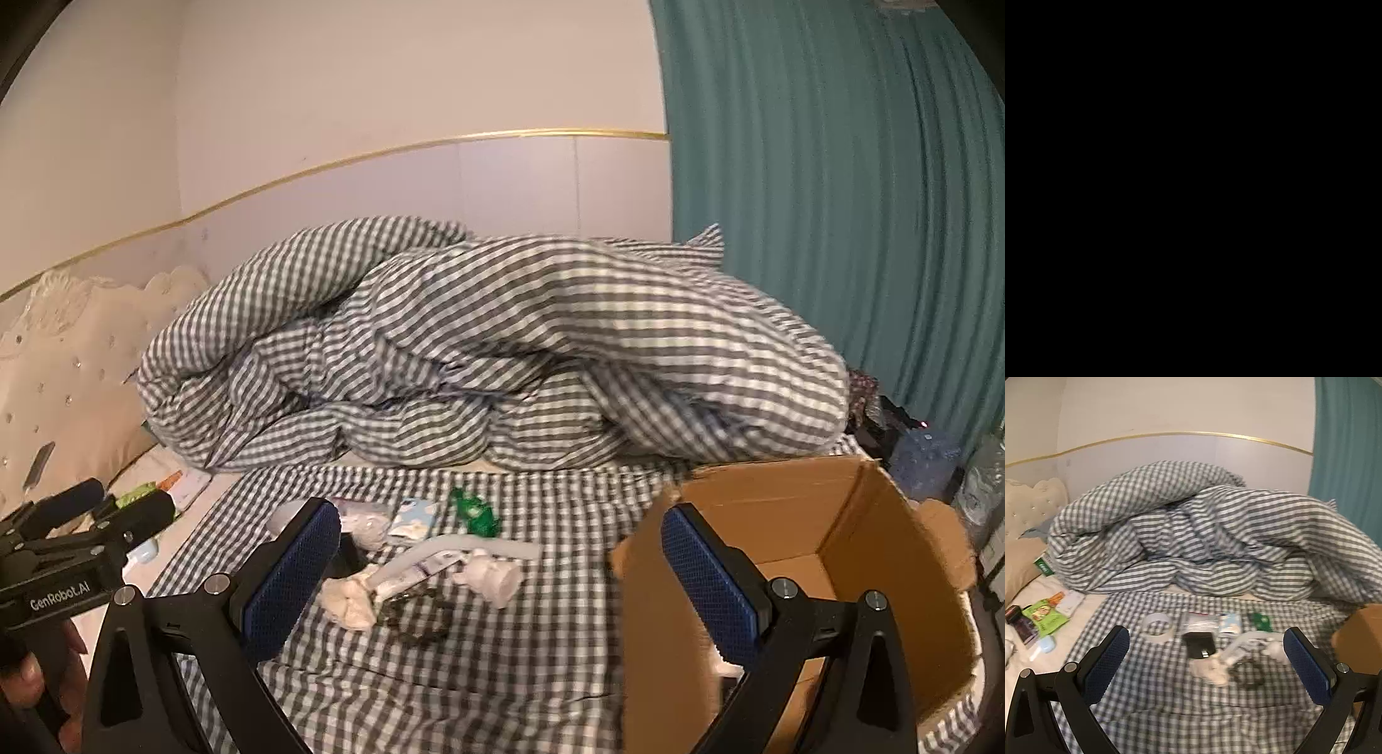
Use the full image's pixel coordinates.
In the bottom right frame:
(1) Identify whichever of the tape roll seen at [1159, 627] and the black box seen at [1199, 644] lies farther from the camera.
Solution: the tape roll
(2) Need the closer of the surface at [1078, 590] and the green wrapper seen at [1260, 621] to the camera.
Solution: the green wrapper seen at [1260, 621]
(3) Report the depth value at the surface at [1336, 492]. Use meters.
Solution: 1.154 meters
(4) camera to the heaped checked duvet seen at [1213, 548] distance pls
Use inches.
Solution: 20.6 inches
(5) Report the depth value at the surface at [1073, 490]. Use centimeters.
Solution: 129.5 centimeters
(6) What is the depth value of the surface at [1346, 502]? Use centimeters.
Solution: 117.6 centimeters
